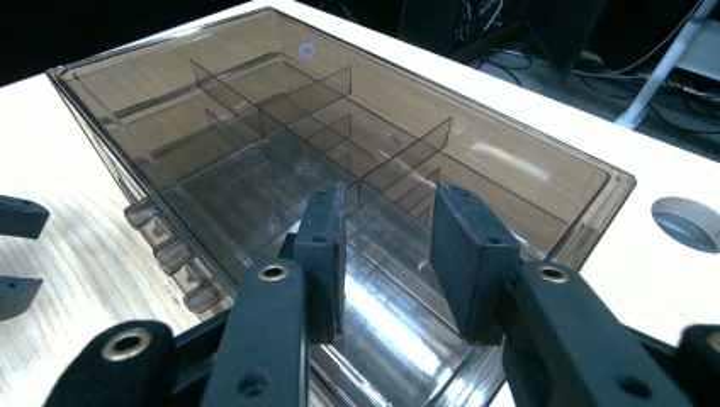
What depth would a depth sensor at the camera report for point <680, 131>?
(A) 1369 millimetres
(B) 967 millimetres
=> A
How far is point <528, 182> from where the picture was taken?
(A) 310 millimetres
(B) 168 millimetres
=> B
how far past point <520, 360> is point <94, 72>, depth-wise
(A) 69 millimetres
(B) 121 millimetres
(C) 39 millimetres
=> B
Measure the straight-line distance from point <236, 95> to point <498, 68>.
(A) 1645 millimetres
(B) 527 millimetres
(C) 299 millimetres
(D) 932 millimetres
=> A
If I'm looking through this camera, how far away is point <498, 68>?
(A) 1603 millimetres
(B) 378 millimetres
(C) 184 millimetres
(D) 778 millimetres
=> A
Point <318, 66> is how far from the camera?
(A) 164 millimetres
(B) 240 millimetres
(C) 516 millimetres
(D) 352 millimetres
=> B
